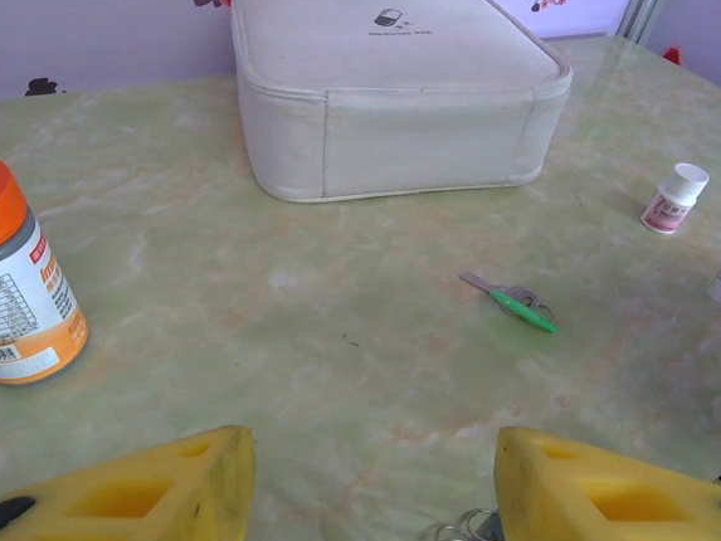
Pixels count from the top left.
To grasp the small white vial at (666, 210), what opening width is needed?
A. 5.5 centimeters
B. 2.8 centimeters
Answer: B.
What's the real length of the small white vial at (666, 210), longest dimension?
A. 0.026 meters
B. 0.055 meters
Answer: B.
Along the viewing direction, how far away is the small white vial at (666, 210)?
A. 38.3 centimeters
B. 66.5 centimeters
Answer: A.
